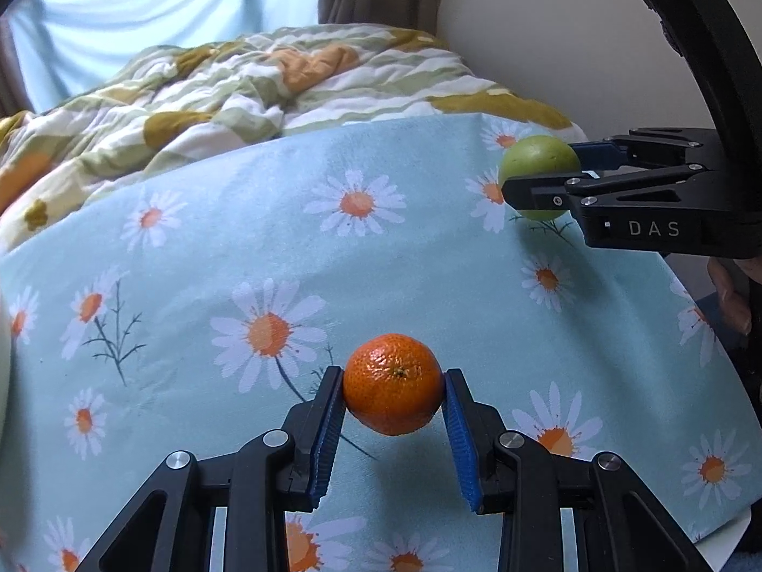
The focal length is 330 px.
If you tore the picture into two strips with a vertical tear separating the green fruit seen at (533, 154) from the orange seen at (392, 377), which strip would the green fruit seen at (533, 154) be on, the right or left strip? Right.
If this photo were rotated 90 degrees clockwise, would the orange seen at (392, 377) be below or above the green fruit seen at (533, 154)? Above.
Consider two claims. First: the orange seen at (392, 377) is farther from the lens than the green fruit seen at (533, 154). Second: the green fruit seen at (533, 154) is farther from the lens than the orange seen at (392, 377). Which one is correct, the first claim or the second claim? The second claim.
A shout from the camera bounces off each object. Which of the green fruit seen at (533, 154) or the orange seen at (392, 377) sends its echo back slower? The green fruit.
